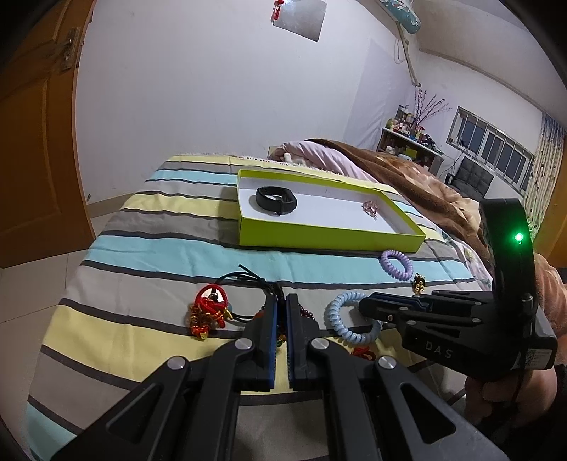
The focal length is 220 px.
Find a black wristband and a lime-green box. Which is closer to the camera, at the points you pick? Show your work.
Black wristband: at (286, 202), depth ≈ 28.7 cm
Lime-green box: at (329, 218), depth ≈ 31.6 cm
Compare the depths: 28.7 < 31.6
Answer: black wristband
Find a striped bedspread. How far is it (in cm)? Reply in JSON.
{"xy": [119, 319], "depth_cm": 12.8}
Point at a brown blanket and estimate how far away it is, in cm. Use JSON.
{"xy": [432, 202], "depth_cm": 65.9}
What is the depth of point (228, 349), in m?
0.069
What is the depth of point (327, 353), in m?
0.067
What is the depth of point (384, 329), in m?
0.177
